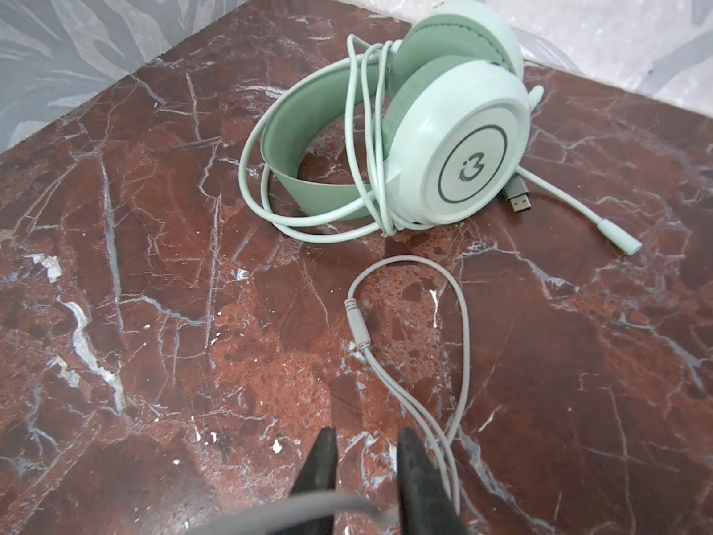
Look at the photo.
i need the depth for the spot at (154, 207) around 11.7 inches
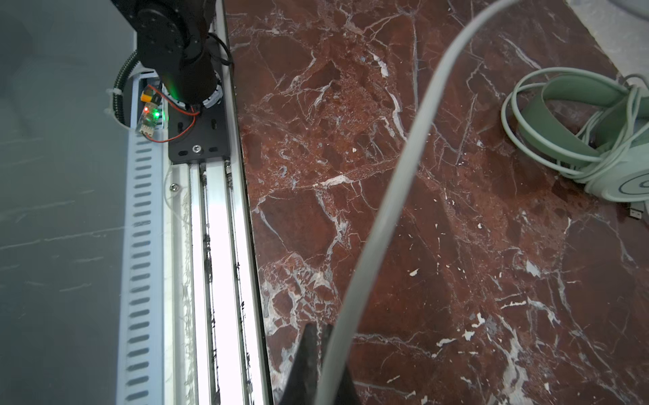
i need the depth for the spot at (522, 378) around 9.8 inches
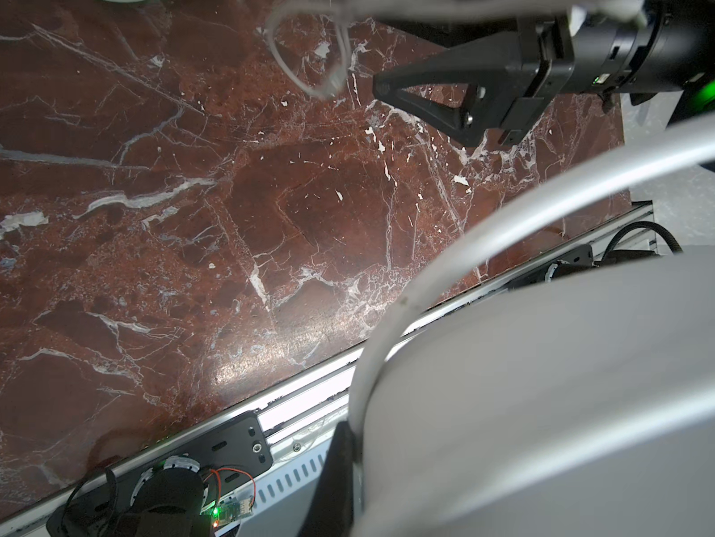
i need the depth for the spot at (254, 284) around 13.8 inches
